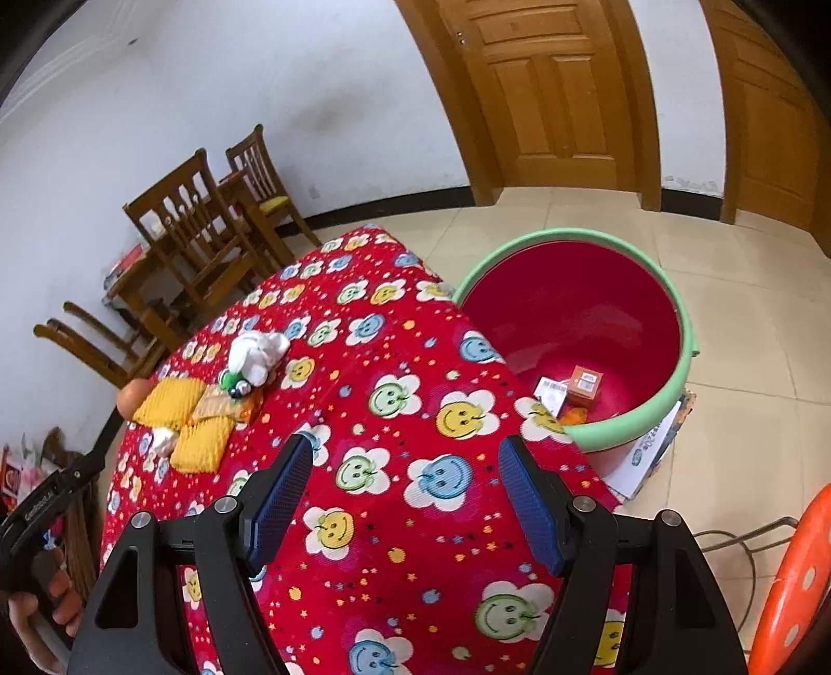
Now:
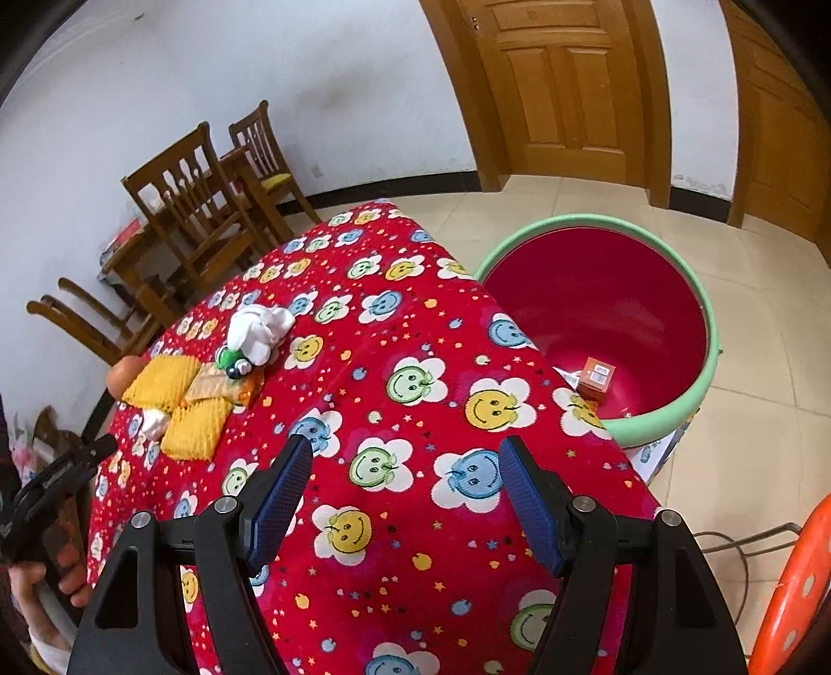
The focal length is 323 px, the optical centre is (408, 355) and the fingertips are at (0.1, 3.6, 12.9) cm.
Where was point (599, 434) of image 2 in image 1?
[558, 438]
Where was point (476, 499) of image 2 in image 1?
[443, 499]
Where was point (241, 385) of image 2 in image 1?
[242, 404]
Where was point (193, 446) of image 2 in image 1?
[200, 460]
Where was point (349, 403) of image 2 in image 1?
[336, 418]
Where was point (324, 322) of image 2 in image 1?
[315, 345]
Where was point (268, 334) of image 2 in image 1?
[265, 358]
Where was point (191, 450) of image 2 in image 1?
[198, 464]
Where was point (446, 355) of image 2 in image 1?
[421, 372]
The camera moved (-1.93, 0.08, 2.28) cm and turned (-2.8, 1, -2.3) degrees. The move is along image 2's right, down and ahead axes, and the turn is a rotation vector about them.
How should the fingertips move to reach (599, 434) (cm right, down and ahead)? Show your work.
Same point in image 1: (558, 438)
Lens distortion: too large to triangulate
Depth by eye: about 13.9 cm
Right of the camera: about 9.7 cm
Down from the camera: about 4.0 cm
From the fingertips = (right, down, depth) - fingertips = (9.7, 4.0, 13.9) - (0.1, 3.6, 12.9) = (9.6, 0.4, 1.0) cm
Would closing now pinch that exact spot? no
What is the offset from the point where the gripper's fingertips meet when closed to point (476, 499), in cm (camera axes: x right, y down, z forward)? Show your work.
Same point in image 1: (443, 499)
Lens distortion: too large to triangulate
Depth by eye: about 14.1 cm
Right of the camera: about 3.3 cm
Down from the camera: about 6.9 cm
From the fingertips = (right, down, depth) - fingertips = (3.3, 6.9, 14.1) - (0.1, 3.6, 12.9) = (3.2, 3.3, 1.2) cm
Would closing now pinch that exact spot? no
